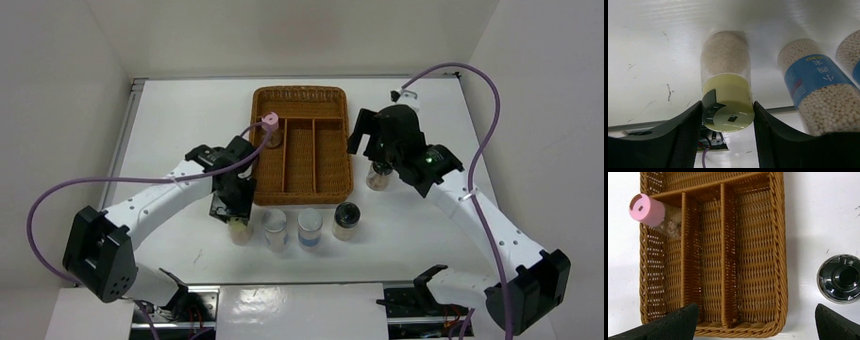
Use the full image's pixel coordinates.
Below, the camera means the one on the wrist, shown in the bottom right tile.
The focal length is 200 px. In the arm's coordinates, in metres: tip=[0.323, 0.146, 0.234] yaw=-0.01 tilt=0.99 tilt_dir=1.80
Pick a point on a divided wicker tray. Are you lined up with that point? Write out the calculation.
Divided wicker tray: pixel (750, 330)
Where the gripper would land, going straight down: (803, 301)
Error right in the picture ≈ -0.075 m
Error up in the picture ≈ -0.045 m
Picture right, in the arm's axes = (cos(yaw), sin(yaw)) = (cos(-0.01), sin(-0.01)) = (1.000, -0.010)
Picture up, in the arm's axes = (-sin(yaw), cos(yaw)) = (0.010, 1.000)
Move = error right × picture right + error up × picture up = -0.075 × (1.000, -0.010) + (-0.045) × (0.010, 1.000) = (-0.075, -0.044) m
New position = tip + move = (0.323, 0.146) + (-0.075, -0.044) = (0.248, 0.102) m
Length of the move = √((-0.075)² + (-0.044)²) = 0.087 m
Lined up (within 0.02 m)? 0.087 ≥ 0.02, so no
